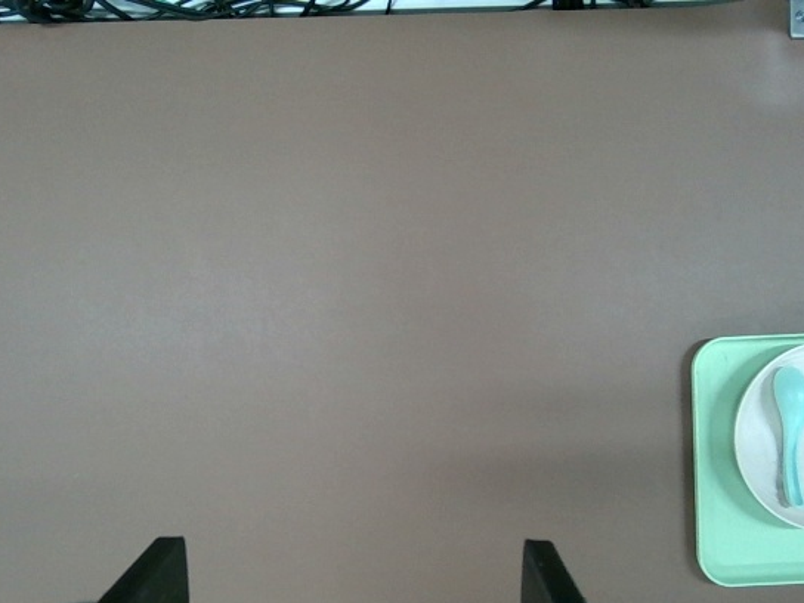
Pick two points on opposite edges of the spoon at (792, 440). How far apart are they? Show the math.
True size ≈ 14.5 cm
Endpoints: (792, 367), (792, 504)
Size in pixels = 504 - 367 = 137 px
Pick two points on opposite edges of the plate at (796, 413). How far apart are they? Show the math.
True size ≈ 18.8 cm
Endpoints: (796, 348), (796, 525)
Size in pixels = 525 - 348 = 177 px
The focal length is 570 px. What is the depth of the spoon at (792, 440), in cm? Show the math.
Depth = focal length × true size / size in pixels = 570 × 14.5 / 137 = 60.3 cm
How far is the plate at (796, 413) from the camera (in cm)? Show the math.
Depth = focal length × true size / size in pixels = 570 × 18.8 / 177 = 60.5 cm
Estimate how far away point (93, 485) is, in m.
0.61
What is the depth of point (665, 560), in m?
0.61
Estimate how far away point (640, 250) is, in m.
0.61
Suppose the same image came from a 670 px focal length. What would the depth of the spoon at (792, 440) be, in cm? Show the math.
Depth = focal length × true size / size in pixels = 670 × 14.5 / 137 = 70.9 cm
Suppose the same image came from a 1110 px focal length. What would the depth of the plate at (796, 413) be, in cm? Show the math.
Depth = focal length × true size / size in pixels = 1110 × 18.8 / 177 = 117.9 cm
